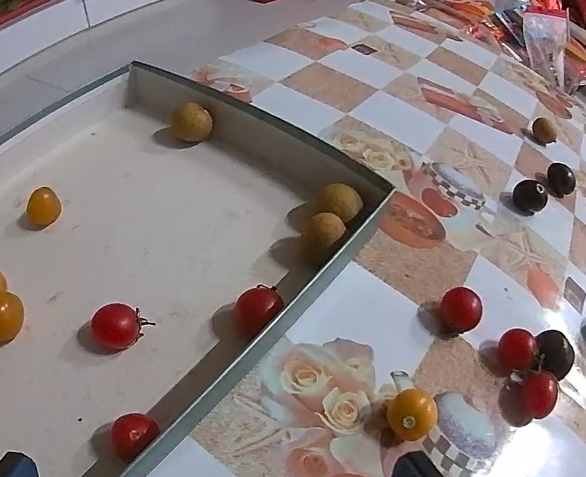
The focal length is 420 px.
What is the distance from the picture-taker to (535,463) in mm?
164

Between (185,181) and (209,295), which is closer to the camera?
(209,295)

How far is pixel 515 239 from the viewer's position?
0.260 meters

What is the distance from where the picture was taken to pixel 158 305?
0.183 metres

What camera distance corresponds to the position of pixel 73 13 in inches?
56.06

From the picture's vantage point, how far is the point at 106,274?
0.190m

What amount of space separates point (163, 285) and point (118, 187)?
3.08 inches

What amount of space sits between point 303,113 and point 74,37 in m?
1.695

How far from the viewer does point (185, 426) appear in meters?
0.136

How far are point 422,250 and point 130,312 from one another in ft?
0.531

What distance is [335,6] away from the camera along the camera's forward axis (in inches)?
81.99

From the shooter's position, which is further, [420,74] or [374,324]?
[420,74]

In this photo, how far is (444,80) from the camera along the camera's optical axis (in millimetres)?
396

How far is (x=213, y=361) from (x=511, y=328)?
0.152 meters

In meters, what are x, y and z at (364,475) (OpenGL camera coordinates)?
(0.033, -0.095, -0.152)

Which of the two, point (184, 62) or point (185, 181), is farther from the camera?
point (184, 62)

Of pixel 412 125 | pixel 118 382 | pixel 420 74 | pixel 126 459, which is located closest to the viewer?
pixel 126 459

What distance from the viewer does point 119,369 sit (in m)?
0.159

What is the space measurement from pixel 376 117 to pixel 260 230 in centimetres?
16.0

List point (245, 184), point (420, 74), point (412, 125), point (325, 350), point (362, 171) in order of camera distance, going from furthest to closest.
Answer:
point (420, 74) > point (412, 125) > point (245, 184) > point (362, 171) > point (325, 350)

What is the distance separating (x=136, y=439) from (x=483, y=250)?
8.71 inches

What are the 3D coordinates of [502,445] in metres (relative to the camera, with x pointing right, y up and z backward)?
(0.107, -0.091, -0.168)

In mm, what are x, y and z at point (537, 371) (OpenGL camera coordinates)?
(127, -57, -179)
